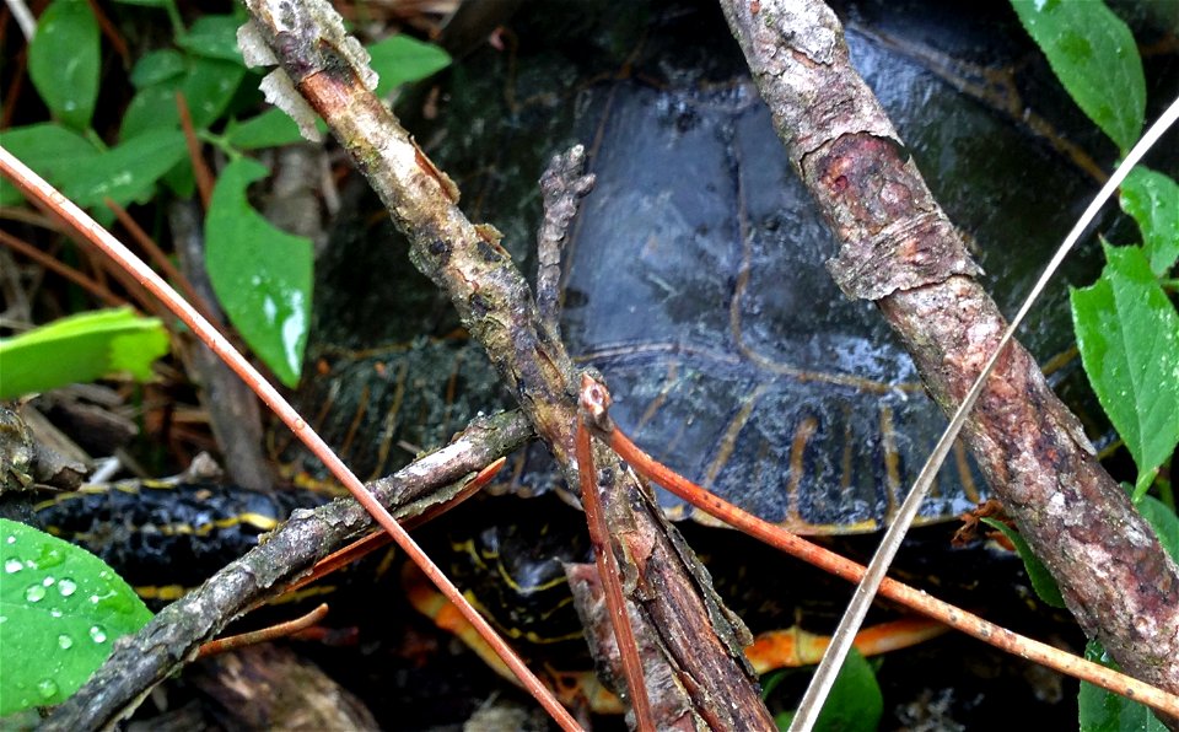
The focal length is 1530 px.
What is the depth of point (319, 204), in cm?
53.1
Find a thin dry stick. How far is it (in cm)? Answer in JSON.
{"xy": [386, 539], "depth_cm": 29.0}
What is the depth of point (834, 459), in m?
0.358
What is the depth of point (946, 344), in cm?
27.6
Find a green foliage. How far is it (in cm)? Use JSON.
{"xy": [259, 272], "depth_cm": 40.5}
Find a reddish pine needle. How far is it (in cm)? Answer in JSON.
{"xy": [262, 634], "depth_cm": 28.7}
